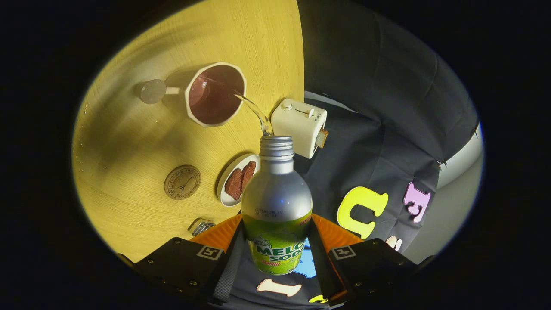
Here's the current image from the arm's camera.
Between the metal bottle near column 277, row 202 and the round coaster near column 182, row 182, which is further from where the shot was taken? the round coaster
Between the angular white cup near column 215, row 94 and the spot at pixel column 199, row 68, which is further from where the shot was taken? the angular white cup near column 215, row 94
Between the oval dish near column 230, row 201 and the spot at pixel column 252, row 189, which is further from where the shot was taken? the oval dish near column 230, row 201
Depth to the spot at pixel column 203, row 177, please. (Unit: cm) 29.9 centimetres
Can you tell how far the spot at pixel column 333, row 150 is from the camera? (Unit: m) 0.723 metres
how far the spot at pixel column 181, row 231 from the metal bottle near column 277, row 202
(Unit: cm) 39.4 centimetres
